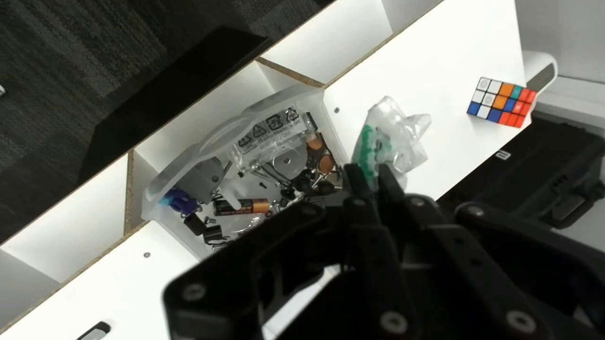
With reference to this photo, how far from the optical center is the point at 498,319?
0.225 ft

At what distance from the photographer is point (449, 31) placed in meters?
0.47

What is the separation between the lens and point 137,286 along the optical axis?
0.44 meters

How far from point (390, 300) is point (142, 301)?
0.46 meters

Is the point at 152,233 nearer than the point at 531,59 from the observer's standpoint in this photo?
Yes

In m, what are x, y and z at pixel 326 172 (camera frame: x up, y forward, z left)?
(-0.001, 0.336, -0.022)

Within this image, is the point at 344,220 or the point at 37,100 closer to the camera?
the point at 344,220

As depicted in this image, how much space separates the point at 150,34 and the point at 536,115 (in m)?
1.40

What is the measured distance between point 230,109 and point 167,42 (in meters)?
0.50

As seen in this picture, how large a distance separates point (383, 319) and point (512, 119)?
539mm

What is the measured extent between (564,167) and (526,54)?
1.258 feet

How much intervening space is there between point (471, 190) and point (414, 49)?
2.974 feet

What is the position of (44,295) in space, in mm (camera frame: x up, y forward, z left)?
(-228, 641, 479)

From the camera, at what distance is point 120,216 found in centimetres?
69.0

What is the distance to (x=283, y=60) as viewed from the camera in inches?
27.43

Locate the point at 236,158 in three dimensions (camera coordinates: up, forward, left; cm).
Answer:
(1.1, 28.7, 5.6)

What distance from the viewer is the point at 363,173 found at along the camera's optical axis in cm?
16.5

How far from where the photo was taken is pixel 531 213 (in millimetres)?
1109

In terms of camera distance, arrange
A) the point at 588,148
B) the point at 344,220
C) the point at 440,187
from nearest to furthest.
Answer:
the point at 344,220
the point at 440,187
the point at 588,148

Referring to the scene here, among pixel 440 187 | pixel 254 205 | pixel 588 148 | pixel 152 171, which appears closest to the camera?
pixel 254 205

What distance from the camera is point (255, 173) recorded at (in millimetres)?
304

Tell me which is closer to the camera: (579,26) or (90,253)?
(90,253)

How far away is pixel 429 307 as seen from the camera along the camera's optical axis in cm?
8.1
